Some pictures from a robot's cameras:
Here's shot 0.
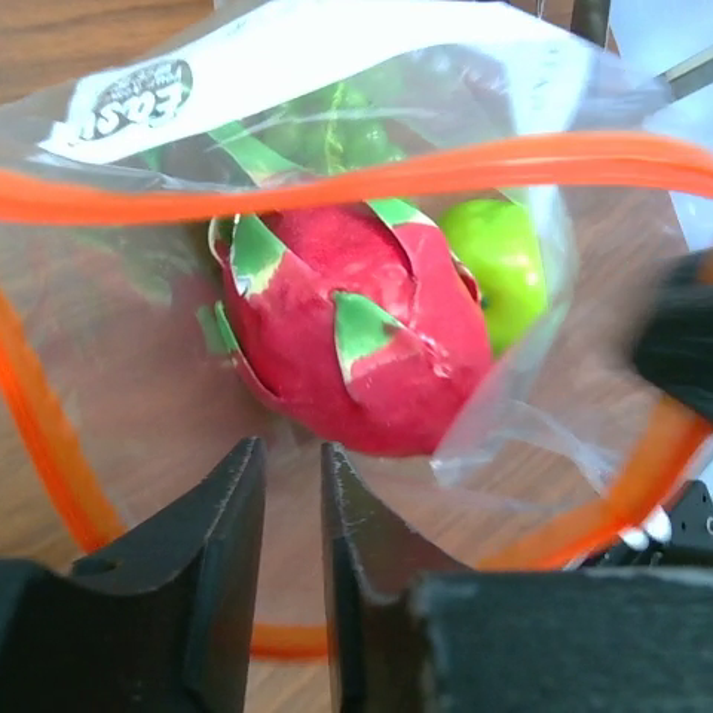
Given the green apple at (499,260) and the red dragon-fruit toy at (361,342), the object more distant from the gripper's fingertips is the green apple.
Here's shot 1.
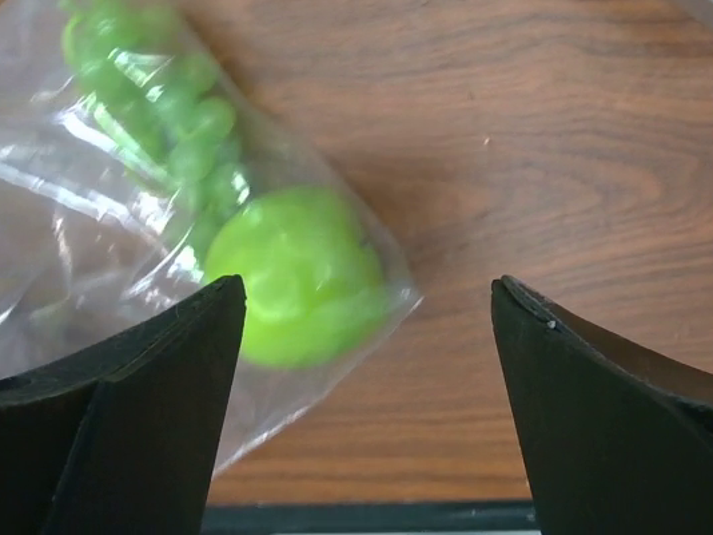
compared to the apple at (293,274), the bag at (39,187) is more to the left in this shot.
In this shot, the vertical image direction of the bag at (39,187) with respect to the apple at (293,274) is up.
